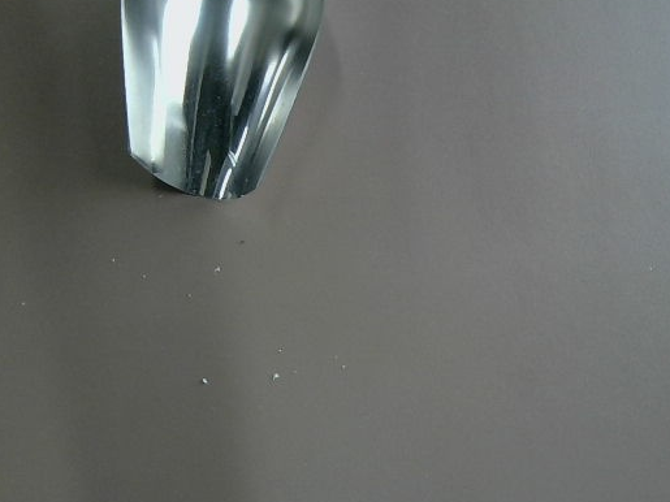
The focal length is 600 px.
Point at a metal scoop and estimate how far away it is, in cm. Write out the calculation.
Position in the image: (217, 31)
Edges: (125, 79), (301, 79)
Span in the image = 301 − 125 = 176 px
Real span ≈ 8.6 cm
Depth = focal length × real span / span in the image = 600 × 8.6 / 176 = 29.3 cm
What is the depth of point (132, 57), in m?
0.29
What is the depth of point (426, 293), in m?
0.34
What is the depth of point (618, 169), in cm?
34.0
